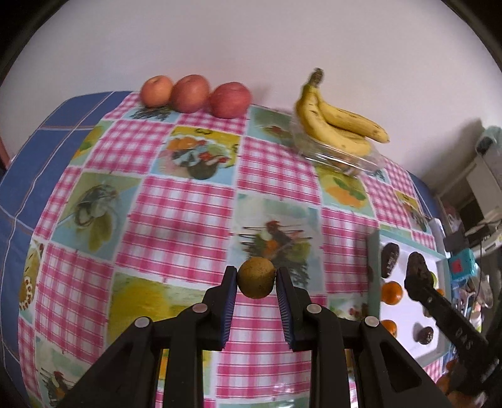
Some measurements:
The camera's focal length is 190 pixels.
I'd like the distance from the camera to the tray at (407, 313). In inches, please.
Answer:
8.6 inches
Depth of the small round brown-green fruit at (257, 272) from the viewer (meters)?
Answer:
0.105 meters
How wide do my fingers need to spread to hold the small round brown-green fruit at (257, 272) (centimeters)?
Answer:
2.1 centimeters
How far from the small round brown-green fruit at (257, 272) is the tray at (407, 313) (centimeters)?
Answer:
30.6 centimeters
